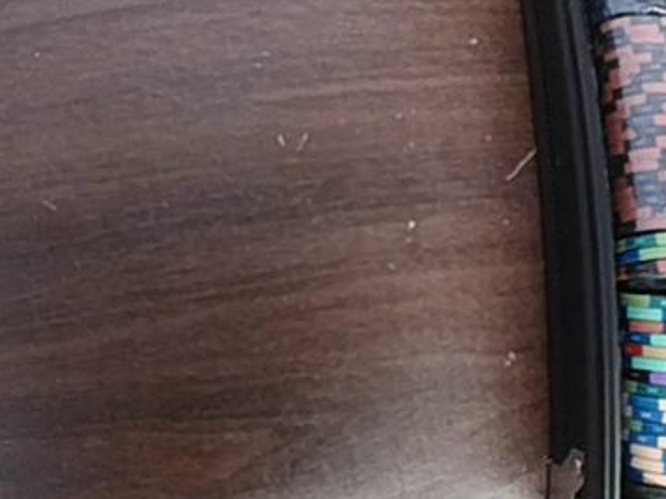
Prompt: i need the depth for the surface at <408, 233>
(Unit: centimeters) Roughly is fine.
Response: 18 cm.

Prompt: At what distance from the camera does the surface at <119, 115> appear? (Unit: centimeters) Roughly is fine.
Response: 17 cm.

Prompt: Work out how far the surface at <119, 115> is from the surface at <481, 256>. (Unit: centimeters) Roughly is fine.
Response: 11 cm.

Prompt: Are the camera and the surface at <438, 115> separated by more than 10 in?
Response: No.

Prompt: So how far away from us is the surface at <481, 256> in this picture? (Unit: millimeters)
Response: 187 mm.

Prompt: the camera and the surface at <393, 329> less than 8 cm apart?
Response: No.

